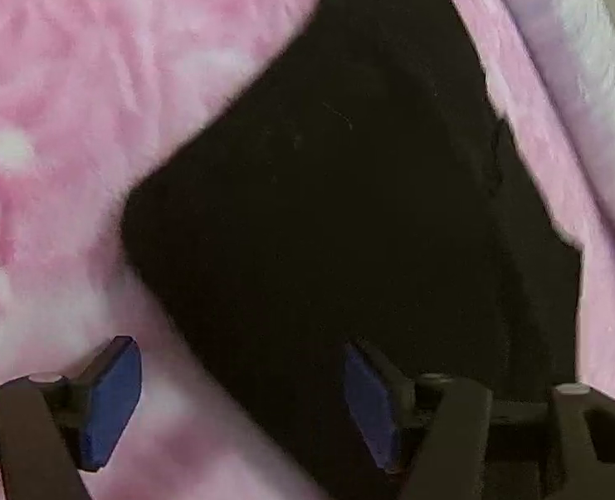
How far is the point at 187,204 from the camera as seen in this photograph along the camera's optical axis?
185 millimetres

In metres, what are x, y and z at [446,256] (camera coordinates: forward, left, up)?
(0.307, -0.070, -0.004)

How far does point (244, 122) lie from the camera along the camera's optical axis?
0.726 feet

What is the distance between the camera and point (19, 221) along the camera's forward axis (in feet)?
0.457

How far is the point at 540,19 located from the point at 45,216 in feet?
2.526

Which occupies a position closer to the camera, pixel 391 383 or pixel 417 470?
pixel 417 470

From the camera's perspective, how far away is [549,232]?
58.7cm

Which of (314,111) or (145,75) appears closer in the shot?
(145,75)

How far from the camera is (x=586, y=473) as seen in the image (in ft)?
0.232

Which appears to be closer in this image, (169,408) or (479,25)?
(169,408)

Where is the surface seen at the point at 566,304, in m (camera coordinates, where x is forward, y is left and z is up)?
(0.576, -0.258, -0.057)

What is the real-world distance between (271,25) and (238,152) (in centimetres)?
8.7

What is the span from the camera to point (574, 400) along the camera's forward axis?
0.303 feet

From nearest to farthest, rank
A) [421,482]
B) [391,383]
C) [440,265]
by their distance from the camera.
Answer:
[421,482], [391,383], [440,265]

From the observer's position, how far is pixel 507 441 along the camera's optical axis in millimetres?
97

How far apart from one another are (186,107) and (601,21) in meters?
0.936

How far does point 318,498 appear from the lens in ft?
0.683

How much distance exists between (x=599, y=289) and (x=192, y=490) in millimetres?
795

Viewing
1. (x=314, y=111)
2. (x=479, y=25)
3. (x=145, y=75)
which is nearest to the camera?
(x=145, y=75)

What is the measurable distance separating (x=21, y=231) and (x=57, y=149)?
2.7cm

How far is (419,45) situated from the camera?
15.22 inches

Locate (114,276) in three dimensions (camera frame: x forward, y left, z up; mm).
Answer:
(161, 52, -7)

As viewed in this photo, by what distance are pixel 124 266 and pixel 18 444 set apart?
0.301 ft
